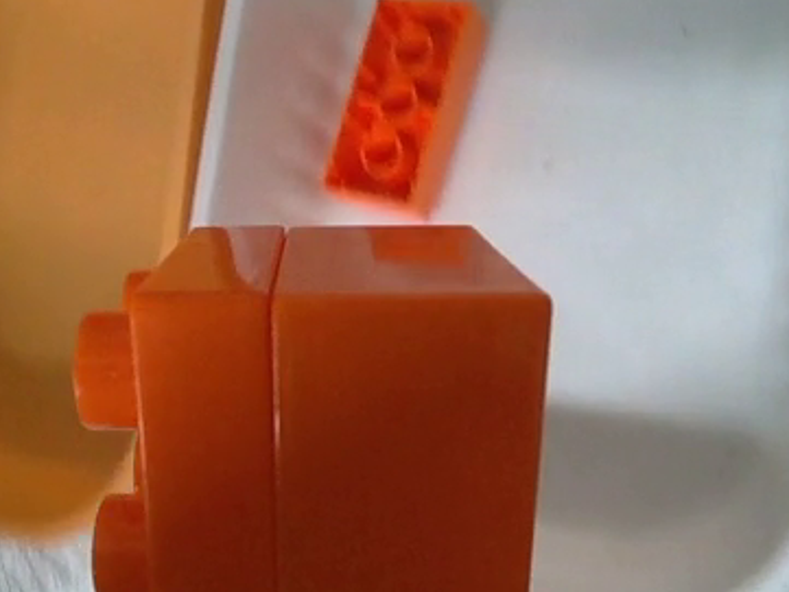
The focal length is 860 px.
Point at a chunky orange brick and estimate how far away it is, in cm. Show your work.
Location: (344, 536)
Endpoints: (278, 555), (530, 555)
Span in the image = 530 - 278 = 252 px
Real span ≈ 1.8 cm
Depth = focal length * real span / span in the image = 860 * 1.8 / 252 = 6.1 cm
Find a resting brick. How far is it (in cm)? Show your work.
Location: (403, 99)
Endpoints: (352, 81), (462, 115)
Span in the image = sqrt((462 - 352)^2 + (115 - 81)^2) = 115 px
Real span ≈ 3.6 cm
Depth = focal length * real span / span in the image = 860 * 3.6 / 115 = 26.9 cm
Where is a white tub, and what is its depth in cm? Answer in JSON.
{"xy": [726, 274], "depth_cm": 23.5}
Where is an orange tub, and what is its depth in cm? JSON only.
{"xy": [5, 164], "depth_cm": 35.9}
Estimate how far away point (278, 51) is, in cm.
25.3
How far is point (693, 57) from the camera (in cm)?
24.2
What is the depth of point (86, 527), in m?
0.249
